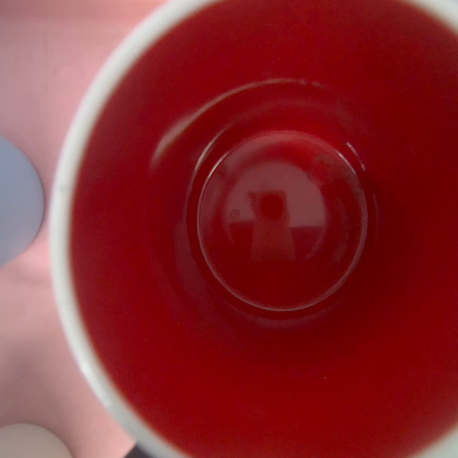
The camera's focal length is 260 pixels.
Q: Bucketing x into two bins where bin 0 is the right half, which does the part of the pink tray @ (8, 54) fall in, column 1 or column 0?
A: column 1
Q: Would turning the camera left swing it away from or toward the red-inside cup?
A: away from
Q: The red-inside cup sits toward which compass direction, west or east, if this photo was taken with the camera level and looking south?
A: west
